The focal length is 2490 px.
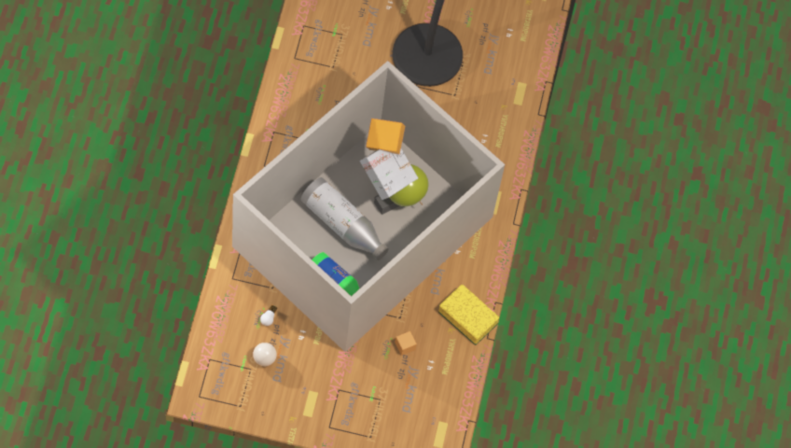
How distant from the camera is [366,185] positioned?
475.2 cm

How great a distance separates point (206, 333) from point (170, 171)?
88.5cm

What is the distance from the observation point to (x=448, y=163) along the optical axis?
470.6cm

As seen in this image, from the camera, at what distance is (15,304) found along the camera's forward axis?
5.252 m

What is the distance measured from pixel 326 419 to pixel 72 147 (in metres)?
1.177

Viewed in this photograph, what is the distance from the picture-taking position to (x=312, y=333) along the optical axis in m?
4.614

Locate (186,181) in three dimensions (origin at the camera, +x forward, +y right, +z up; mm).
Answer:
(5405, -455, 92)

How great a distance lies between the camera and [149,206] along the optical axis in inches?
211.52

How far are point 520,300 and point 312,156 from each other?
2.822 ft

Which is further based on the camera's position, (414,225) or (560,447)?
(560,447)

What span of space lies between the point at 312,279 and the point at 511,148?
0.562 m

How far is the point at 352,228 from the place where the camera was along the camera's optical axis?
15.248 feet

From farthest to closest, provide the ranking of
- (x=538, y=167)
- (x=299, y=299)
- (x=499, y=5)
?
(x=538, y=167), (x=499, y=5), (x=299, y=299)

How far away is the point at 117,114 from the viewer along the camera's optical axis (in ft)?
17.931

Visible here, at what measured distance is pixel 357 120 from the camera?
15.419 feet

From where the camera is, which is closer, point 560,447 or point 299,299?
point 299,299

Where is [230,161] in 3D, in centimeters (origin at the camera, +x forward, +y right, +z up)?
(543.3, -36.0, 13.6)
